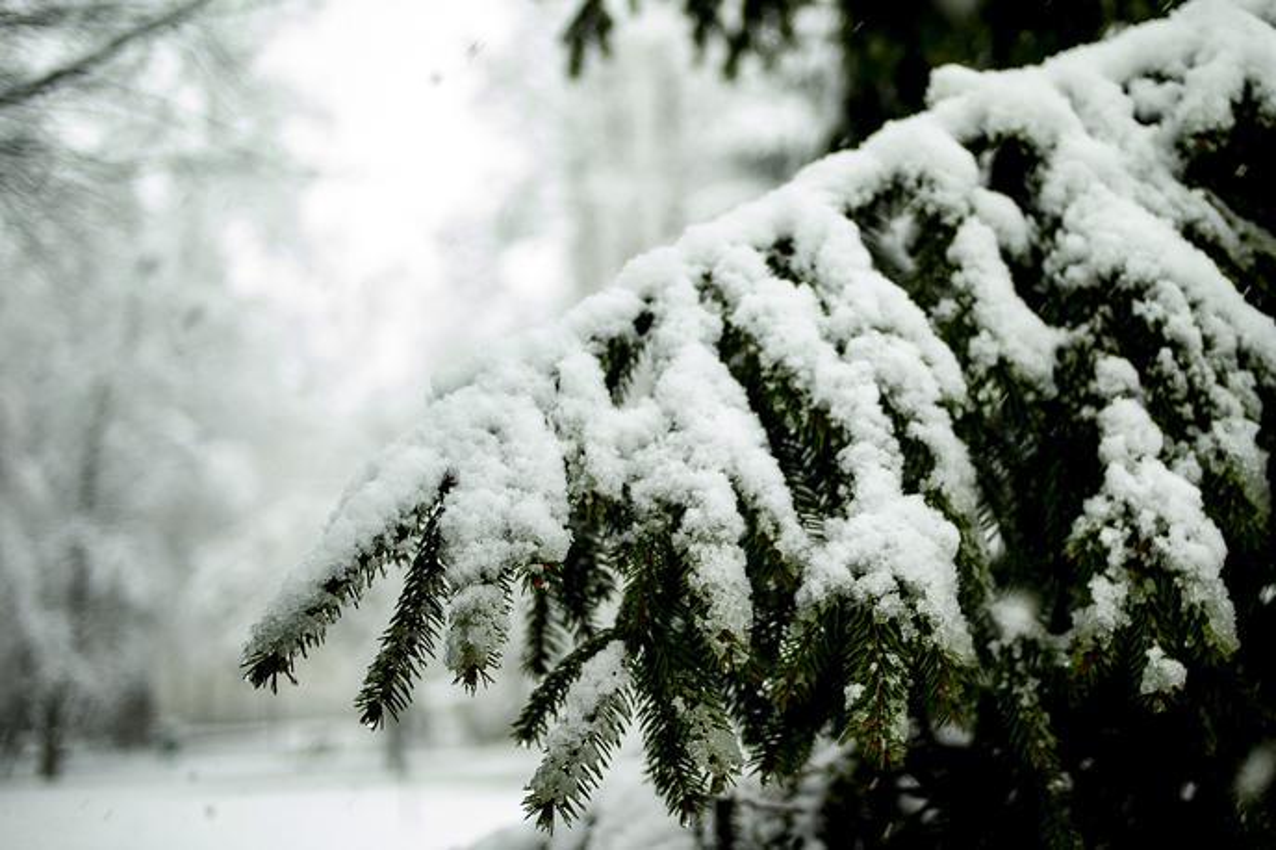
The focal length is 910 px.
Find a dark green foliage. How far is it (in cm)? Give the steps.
Pixel: (407, 631)
Opposite edges: (375, 726), (442, 500)
Apparent size = √((442 - 375)² + (726 - 500)²) = 236 px
Actual size ≈ 11.7 cm
Depth = focal length × actual size / apparent size = 910 × 11.7 / 236 = 45.1 cm
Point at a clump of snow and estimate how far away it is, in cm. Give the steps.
Pixel: (1147, 518)
Opposite edges: (1106, 359), (1224, 648)
Apparent size = √((1224 - 1106)² + (648 - 359)²) = 312 px
Actual size ≈ 16.5 cm
Depth = focal length × actual size / apparent size = 910 × 16.5 / 312 = 48.1 cm
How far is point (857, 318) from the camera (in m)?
0.54
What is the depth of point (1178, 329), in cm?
53.8
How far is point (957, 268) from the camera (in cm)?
58.4
